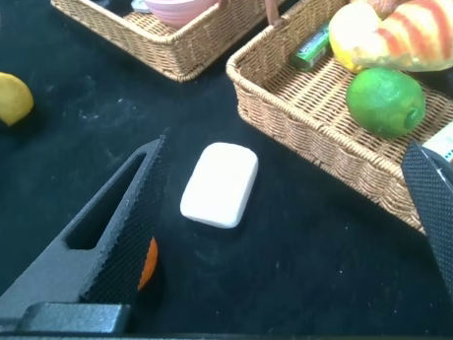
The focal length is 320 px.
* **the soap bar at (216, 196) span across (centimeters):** 6
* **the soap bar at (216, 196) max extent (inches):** 3
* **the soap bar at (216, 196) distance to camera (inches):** 12
